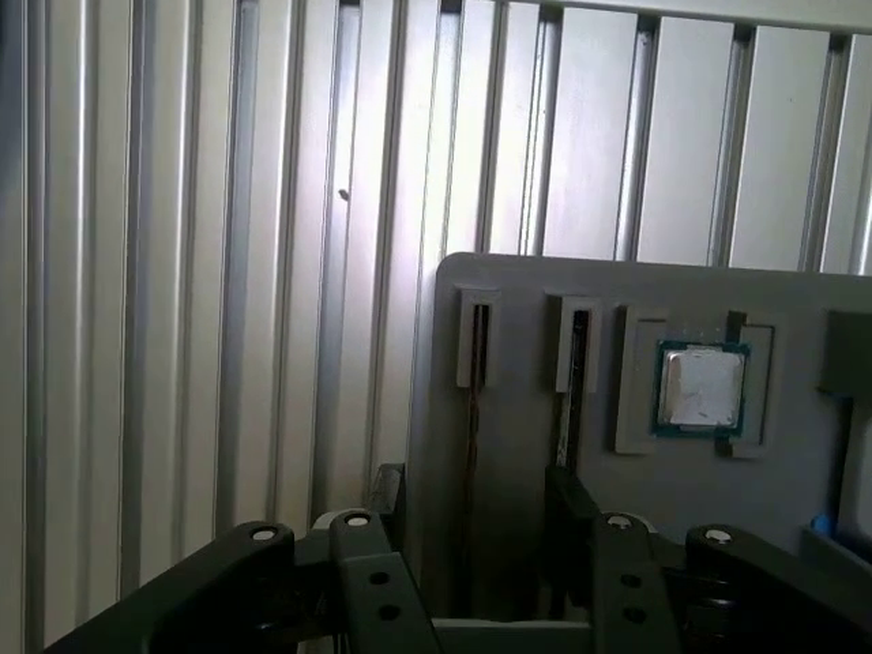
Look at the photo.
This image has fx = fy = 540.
### Measured from the camera's view, what's the offset of the grey parts holder near (555, 368) from the square silver chip near (703, 375) in left/right, up/down and forward/back?
(A) 55 mm right / 2 mm up / 9 mm forward (B) 55 mm left / 2 mm up / 9 mm forward
B

### Is the square silver chip too wide to fit between gripper fingers that open to 20 mm?
(A) Yes (B) No
A

